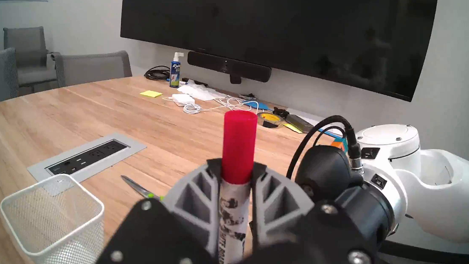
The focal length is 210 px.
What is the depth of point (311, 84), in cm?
105.4
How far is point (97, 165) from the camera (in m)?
0.409
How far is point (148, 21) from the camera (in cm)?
117.6
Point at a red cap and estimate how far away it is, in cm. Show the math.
Position in the image: (240, 122)
Edge pixels: (236, 184), (241, 110)
Span in pixels = sqrt((241 - 236)^2 + (184 - 110)^2) = 74 px
Physical span ≈ 3.8 cm
Distance from the camera = focal length * physical span / span in pixels = 210 * 3.8 / 74 = 10.8 cm
